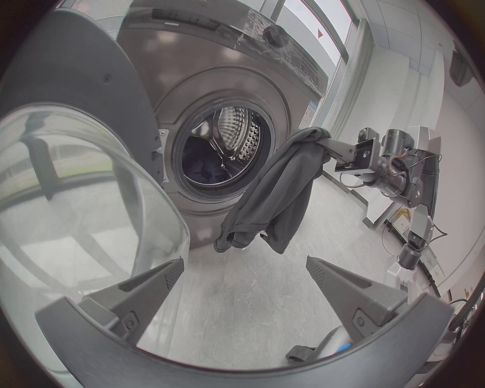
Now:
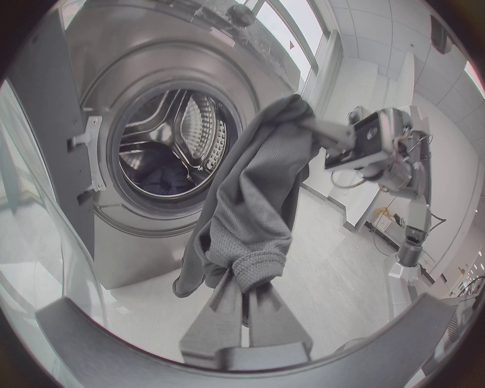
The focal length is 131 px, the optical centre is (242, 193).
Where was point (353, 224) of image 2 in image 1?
[372, 221]
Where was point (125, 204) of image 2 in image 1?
[180, 192]
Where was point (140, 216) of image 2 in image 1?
[192, 201]
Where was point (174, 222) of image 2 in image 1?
[215, 206]
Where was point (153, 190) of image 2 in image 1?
[196, 178]
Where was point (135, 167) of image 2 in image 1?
hidden
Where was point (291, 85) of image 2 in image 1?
[319, 92]
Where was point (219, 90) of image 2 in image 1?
[258, 104]
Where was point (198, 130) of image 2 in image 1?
[231, 124]
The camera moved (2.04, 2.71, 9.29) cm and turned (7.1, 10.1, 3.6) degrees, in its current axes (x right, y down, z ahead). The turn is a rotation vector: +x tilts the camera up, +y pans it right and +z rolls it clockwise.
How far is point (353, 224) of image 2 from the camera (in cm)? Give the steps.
In image 1: (372, 221)
Lens distortion: too large to triangulate
Estimated depth ≈ 136.1 cm
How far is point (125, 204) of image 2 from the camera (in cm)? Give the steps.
In image 1: (180, 192)
Lens distortion: too large to triangulate
Estimated depth ≈ 22.0 cm
